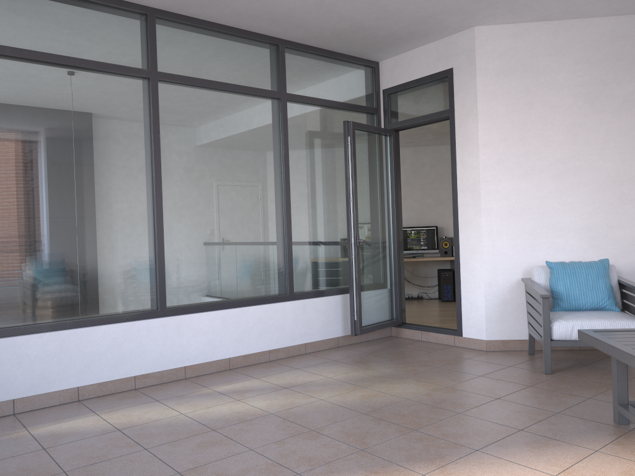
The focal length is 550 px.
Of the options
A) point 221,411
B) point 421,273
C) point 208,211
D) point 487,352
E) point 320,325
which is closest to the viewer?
point 221,411

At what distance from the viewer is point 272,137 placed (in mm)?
4967

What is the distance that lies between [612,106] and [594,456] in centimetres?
334

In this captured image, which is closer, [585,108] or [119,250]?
[119,250]

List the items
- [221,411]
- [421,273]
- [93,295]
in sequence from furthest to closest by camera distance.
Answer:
[421,273]
[93,295]
[221,411]

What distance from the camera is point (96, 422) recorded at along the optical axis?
3.35m

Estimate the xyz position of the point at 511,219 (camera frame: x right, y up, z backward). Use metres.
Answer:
(1.72, 0.16, -4.88)

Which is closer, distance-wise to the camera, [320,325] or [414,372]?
[414,372]

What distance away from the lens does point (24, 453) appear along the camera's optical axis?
2.89 metres

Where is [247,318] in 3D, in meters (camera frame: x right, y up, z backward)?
(-0.60, -0.68, -4.69)

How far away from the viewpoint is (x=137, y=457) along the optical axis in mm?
2776

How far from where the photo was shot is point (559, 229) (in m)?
4.84

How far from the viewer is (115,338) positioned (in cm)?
399

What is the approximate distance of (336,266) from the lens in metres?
5.42

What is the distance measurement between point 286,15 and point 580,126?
107 inches

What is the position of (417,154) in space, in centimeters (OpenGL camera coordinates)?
(176, 148, -973)

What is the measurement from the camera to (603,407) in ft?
10.8

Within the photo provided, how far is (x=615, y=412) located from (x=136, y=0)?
4.20 metres

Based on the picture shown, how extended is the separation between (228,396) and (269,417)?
578mm

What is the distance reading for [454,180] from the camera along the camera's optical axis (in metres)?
5.12

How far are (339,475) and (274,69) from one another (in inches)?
144

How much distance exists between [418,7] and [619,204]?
2.42 m

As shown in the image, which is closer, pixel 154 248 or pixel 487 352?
pixel 154 248
